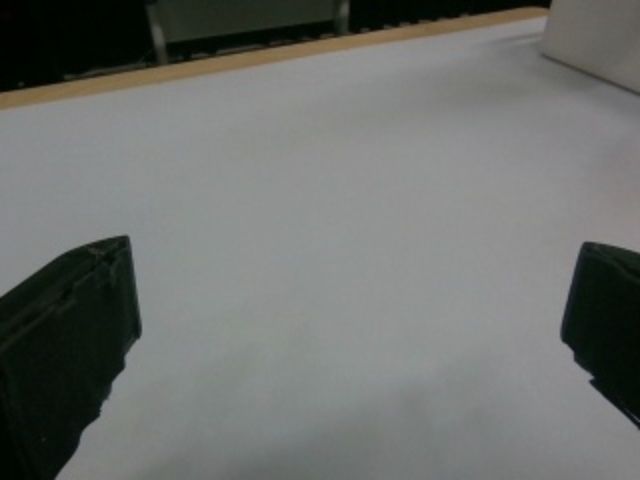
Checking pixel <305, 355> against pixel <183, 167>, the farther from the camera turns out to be pixel <183, 167>.
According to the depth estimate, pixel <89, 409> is 7.3 cm from the camera.
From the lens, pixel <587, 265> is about 8.1 cm away.
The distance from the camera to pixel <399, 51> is 46.7 cm.
